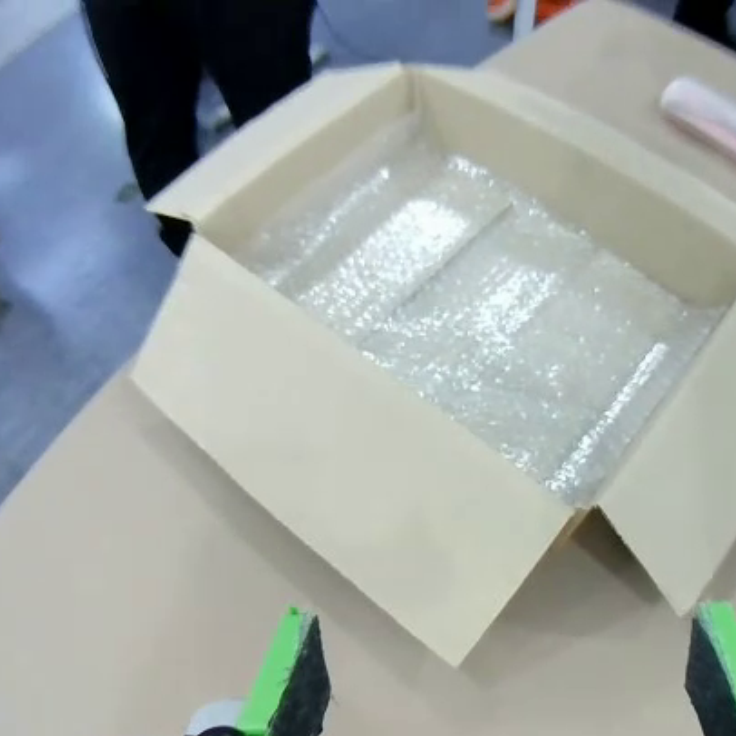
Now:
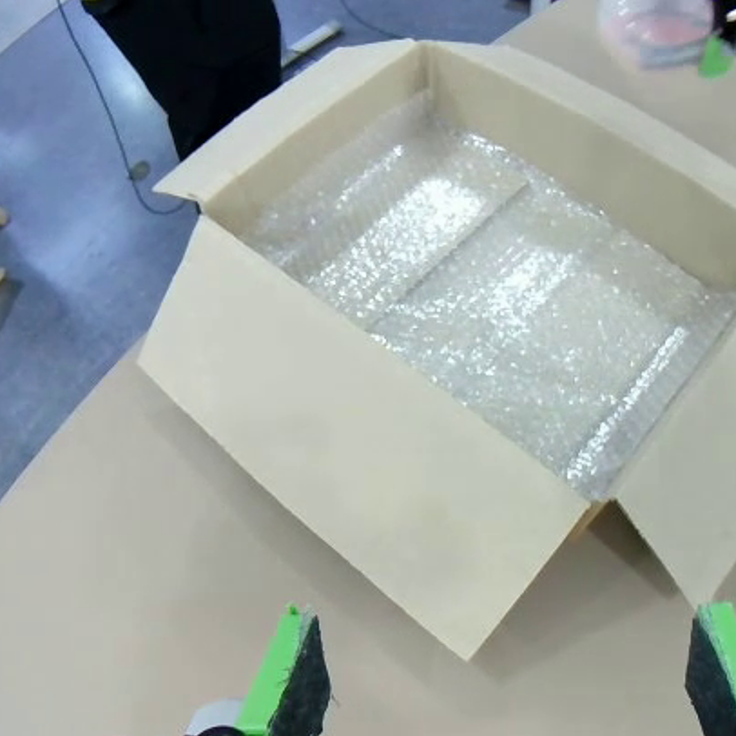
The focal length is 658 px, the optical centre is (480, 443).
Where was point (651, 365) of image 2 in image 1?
[632, 379]
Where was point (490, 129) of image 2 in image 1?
[474, 152]
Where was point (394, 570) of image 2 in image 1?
[383, 578]
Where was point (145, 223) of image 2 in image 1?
[133, 245]
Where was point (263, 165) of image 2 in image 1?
[255, 187]
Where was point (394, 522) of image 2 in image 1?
[383, 532]
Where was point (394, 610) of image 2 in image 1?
[383, 618]
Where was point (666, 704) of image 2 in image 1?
[651, 708]
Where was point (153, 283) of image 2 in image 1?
[140, 305]
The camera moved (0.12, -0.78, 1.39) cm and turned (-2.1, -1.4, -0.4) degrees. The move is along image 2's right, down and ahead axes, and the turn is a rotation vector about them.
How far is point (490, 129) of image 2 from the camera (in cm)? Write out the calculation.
Same point in image 1: (474, 152)
Lens distortion: too large to triangulate
Depth by eye ≈ 55.2 cm
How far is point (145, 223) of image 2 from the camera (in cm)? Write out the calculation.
Same point in image 1: (133, 245)
Lens distortion: too large to triangulate
Depth by eye ≈ 161.6 cm
